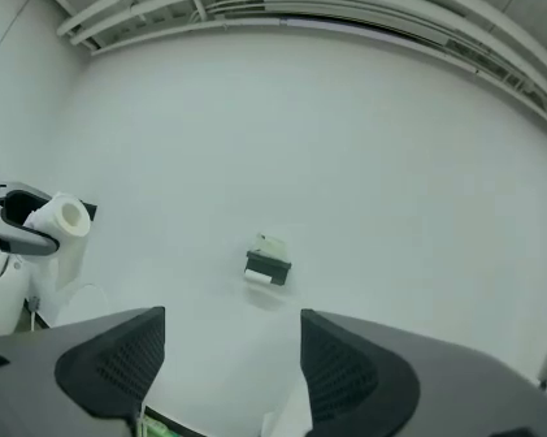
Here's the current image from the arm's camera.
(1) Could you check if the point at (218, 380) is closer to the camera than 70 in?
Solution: yep
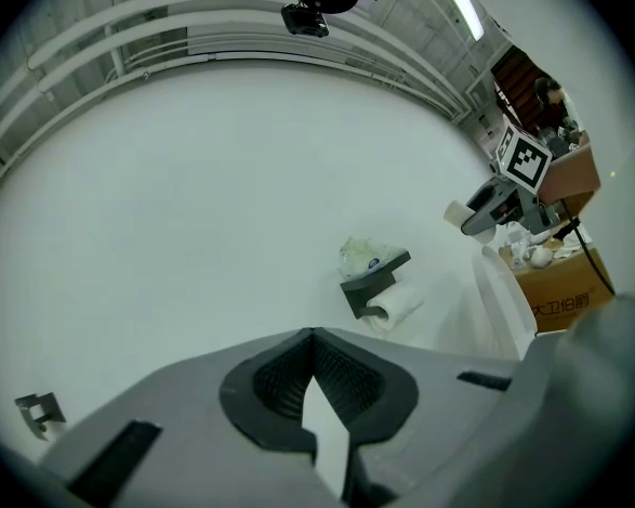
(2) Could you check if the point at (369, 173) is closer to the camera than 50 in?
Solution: yep
